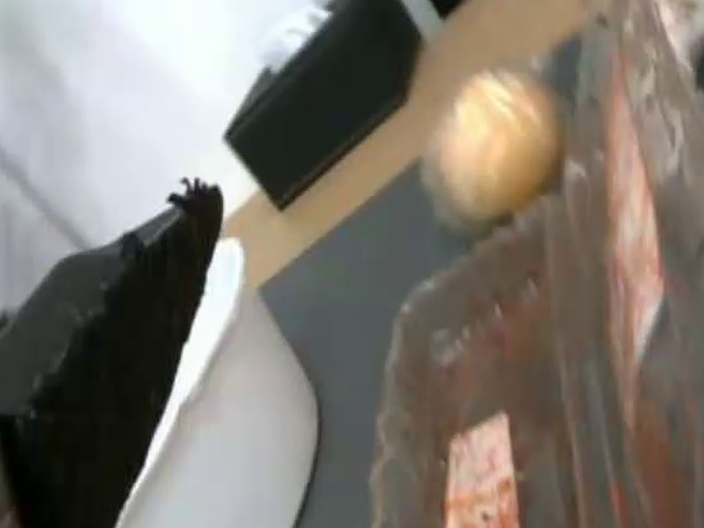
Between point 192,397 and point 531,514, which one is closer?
point 531,514

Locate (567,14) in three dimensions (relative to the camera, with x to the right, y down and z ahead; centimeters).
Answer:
(17.3, -15.1, 47.5)

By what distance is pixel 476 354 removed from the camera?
1.042ft

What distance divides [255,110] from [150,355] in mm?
634

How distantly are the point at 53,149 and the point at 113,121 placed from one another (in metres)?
0.119

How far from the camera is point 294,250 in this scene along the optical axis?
64.3 centimetres

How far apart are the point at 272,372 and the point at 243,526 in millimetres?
66

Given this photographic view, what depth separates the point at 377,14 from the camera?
67.3 cm

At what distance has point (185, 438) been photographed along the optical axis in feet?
1.031

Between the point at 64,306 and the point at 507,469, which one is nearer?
the point at 64,306

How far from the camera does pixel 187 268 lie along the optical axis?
4.63 inches

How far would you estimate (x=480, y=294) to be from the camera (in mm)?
339

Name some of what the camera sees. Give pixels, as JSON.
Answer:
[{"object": "tray", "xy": [648, 362]}]

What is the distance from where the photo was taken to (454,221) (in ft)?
1.278

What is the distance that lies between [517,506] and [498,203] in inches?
5.86

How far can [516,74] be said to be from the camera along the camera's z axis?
0.370 m

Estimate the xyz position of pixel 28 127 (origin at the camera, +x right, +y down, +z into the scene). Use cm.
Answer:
(-47.2, -15.4, 97.1)

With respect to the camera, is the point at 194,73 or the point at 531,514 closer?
the point at 531,514
